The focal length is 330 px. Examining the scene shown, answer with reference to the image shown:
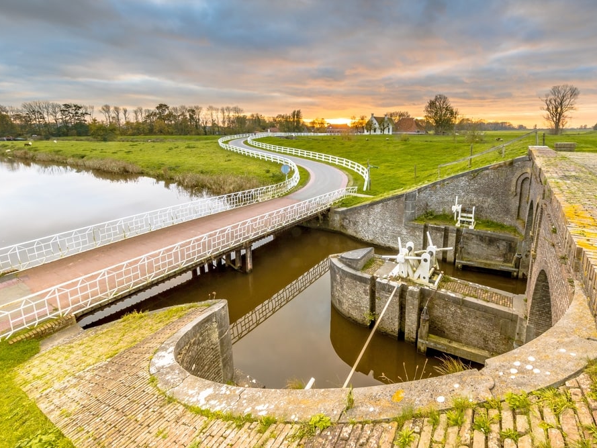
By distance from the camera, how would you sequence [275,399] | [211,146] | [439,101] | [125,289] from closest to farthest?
[275,399] < [125,289] < [211,146] < [439,101]

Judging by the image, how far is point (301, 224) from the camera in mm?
22413

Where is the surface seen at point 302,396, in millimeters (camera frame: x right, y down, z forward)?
(65, 2543, 4857)

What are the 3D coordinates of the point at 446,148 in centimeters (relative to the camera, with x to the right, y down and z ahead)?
(2066, -1051, 4527)

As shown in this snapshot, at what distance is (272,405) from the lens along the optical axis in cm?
482

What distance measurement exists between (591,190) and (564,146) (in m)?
14.1

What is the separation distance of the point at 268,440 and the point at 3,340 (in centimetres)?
762

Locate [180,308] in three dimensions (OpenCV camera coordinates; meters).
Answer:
(-3.20, 2.31, 9.11)

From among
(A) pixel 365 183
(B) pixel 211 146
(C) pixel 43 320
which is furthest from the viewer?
(B) pixel 211 146

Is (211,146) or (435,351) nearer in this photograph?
(435,351)

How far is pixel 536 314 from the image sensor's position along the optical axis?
857 centimetres

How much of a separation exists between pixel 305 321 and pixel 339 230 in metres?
9.86

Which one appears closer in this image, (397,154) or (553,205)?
(553,205)

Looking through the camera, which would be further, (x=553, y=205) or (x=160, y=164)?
(x=160, y=164)

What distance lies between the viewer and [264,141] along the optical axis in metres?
63.1

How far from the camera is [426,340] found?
1097cm

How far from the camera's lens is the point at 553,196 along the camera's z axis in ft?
22.3

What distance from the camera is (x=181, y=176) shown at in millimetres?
36369

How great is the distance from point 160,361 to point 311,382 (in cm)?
300

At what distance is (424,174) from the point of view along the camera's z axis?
3012 centimetres

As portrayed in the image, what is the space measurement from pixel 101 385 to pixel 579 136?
49.9m

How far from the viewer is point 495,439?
3057 millimetres

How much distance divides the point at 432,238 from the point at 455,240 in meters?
1.21
